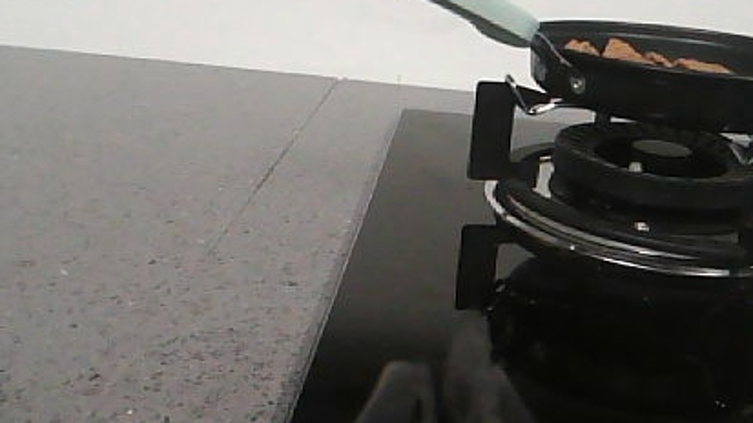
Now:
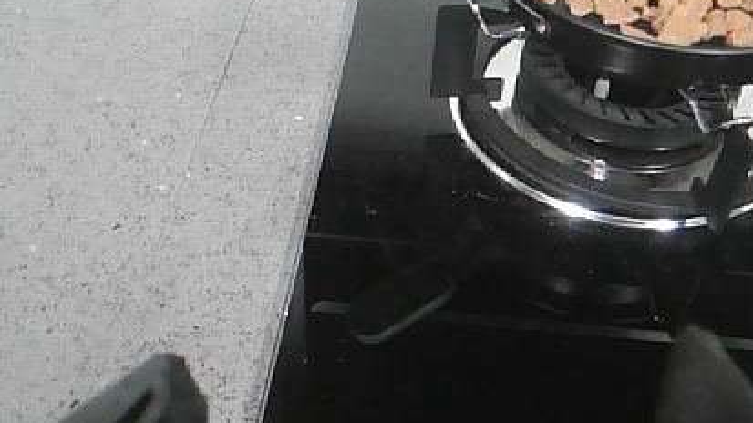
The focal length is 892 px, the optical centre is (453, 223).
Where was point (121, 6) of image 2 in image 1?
[168, 139]
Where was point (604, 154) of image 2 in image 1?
[645, 218]
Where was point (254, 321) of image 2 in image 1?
[293, 328]
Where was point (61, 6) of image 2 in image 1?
[111, 137]
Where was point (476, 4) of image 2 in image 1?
[514, 80]
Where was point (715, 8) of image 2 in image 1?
hidden
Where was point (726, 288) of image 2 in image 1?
out of view
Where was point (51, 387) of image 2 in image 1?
[71, 364]
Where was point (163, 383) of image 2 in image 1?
on the gripper
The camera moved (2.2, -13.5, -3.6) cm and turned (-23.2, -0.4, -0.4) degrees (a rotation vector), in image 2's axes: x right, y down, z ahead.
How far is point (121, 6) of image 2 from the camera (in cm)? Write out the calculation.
Match in image 1: (168, 139)
Lens distortion: small
Without the rotation = (168, 139) rotated by (23.2, 0.4, 0.4) degrees = (139, -265)
Shift in y = -265 − 6 = -271 px
Pixels from centre = -265 − 223 = -488 px
Depth = (focal length × move down − pixels from centre × move ahead) ÷ shift = (892 × (-13.5) − (-488) × (-3.6)) ÷ (-271) = (-12042 − 1756.8) ÷ (-271) = -13798.8 ÷ (-271) = 50.9 cm
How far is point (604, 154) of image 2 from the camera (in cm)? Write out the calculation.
Match in image 1: (645, 218)
Lens distortion: small
Without the rotation = (645, 218) rotated by (23.2, 0.4, 0.4) degrees = (671, -164)
Shift in y = -164 − 154 = -318 px
Pixels from centre = -164 − 223 = -387 px
Depth = (focal length × move down − pixels from centre × move ahead) ÷ shift = (892 × (-13.5) − (-387) × (-3.6)) ÷ (-318) = (-12042 − 1393.2) ÷ (-318) = -13435.2 ÷ (-318) = 42.2 cm
